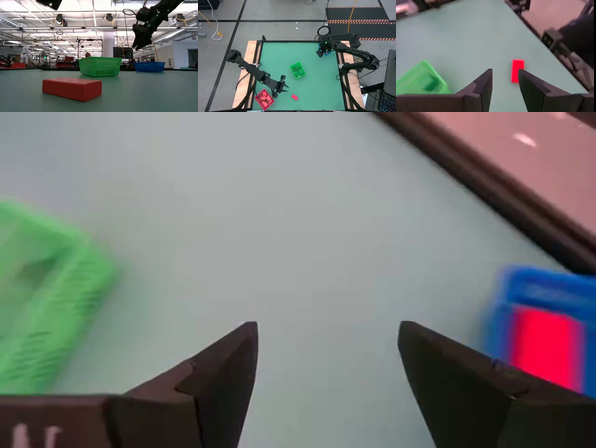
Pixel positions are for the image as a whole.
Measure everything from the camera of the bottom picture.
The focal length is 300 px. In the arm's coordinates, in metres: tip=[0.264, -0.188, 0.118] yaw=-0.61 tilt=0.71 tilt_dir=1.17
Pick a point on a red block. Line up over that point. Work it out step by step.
Red block: at (546, 345)
Spot straight below the gripper: (342, 360)
Gap right in the image ≈ 0.119 m
Gap up in the image ≈ 0.004 m
Image right, in the arm's axes = (cos(yaw), sin(yaw)) = (cos(-0.61), sin(-0.61)) = (0.820, -0.573)
Image up, in the arm's axes = (-sin(yaw), cos(yaw)) = (0.573, 0.820)
Move = gap right * image right + gap up * image up = 0.119 * (0.820, -0.573) + 0.004 * (0.573, 0.820) = (0.100, -0.065) m
Target = tip + move = (0.264, -0.188) + (0.100, -0.065) = (0.364, -0.253) m
Distance to move = sqrt(0.100^2 + (-0.065)^2) = 0.119 m
Lined up before moving (within 0.02 m)? 0.119 >= 0.02, so no
